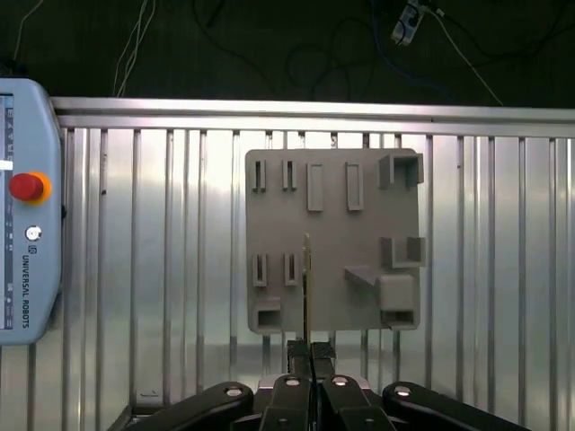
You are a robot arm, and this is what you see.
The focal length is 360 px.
I'd like the distance from the camera to point (60, 347). Answer: 41.9 centimetres
How far back from point (440, 331) is point (540, 59) along the optical axis? Answer: 86.5 centimetres
Give the depth of point (549, 250) relative to the camera. Answer: 44.2 centimetres
Roughly how far is point (540, 59) from point (408, 291) in the actual scene? Answer: 146.9 centimetres
in the picture how much farther away point (265, 45) is than point (408, 291) Answer: 98.0 centimetres
What's the depth of point (465, 17) in this frame? Answer: 129.2 centimetres
